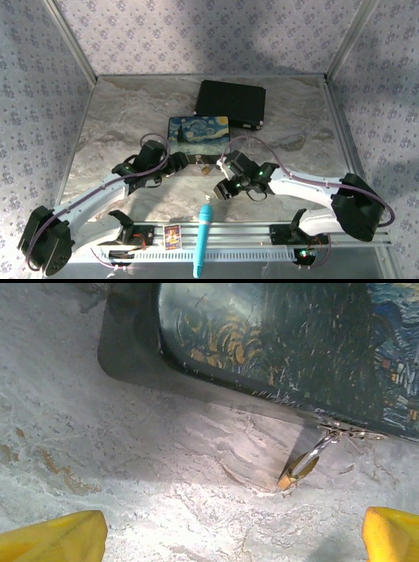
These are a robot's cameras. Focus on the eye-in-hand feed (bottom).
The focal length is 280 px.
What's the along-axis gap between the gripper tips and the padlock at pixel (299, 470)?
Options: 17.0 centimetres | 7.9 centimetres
7.9 centimetres
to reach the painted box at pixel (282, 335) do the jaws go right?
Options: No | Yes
Yes
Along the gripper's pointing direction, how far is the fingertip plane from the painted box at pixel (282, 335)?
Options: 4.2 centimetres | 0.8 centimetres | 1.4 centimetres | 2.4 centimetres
2.4 centimetres
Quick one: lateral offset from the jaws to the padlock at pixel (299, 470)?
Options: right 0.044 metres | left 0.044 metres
right 0.044 metres
